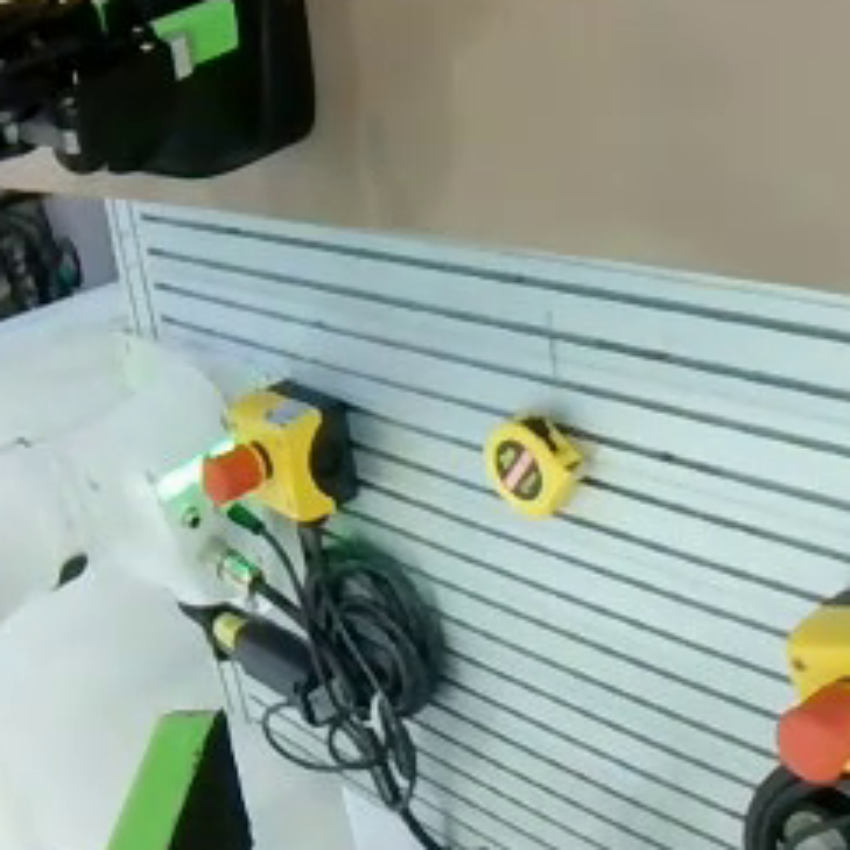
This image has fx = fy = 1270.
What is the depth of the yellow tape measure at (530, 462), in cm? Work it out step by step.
Physical size ≈ 5.9 cm
Edges: (497, 429), (566, 498)
Size in pixels = sqrt((566 - 497)^2 + (498 - 429)^2) = 98 px
Distance from the camera = focal length * physical size / size in pixels = 1270 * 5.9 / 98 = 76.5 cm
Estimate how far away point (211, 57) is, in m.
0.503
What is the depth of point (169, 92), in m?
0.485
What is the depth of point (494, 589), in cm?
85.8
